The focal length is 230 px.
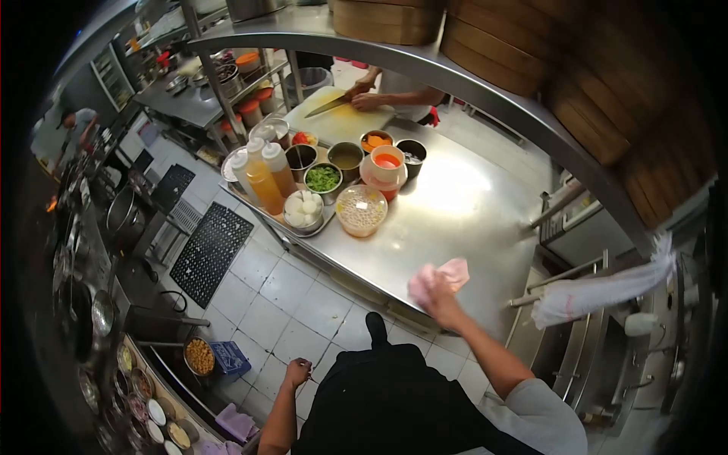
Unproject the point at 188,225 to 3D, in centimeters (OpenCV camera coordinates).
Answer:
(-145.0, -11.8, 145.1)

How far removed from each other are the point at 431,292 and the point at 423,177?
428 mm

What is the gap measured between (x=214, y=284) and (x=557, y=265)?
2.577 m

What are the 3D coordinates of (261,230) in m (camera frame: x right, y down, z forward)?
(-0.756, -0.063, 1.516)

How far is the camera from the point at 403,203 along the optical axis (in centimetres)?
77.5

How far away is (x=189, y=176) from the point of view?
154.5 cm

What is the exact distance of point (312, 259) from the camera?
148.4 cm

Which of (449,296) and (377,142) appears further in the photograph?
(377,142)

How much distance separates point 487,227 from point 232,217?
64.79 inches

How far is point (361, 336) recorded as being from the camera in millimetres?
1323

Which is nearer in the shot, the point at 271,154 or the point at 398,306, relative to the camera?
the point at 271,154

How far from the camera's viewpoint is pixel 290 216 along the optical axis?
62.2 centimetres

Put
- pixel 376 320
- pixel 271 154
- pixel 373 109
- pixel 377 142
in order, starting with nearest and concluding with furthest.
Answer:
pixel 271 154
pixel 377 142
pixel 373 109
pixel 376 320

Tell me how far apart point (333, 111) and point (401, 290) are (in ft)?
2.438

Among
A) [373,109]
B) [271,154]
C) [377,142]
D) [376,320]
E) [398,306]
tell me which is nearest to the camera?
[271,154]

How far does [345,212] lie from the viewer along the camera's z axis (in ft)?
2.125

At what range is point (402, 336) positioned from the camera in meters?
1.302

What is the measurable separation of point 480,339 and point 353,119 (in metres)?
0.873

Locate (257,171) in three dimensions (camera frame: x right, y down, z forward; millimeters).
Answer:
(-299, -185, 557)

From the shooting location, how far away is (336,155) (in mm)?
729

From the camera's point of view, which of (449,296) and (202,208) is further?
(202,208)

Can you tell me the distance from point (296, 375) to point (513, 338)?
4.558 ft

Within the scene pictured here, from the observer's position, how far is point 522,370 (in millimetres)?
333
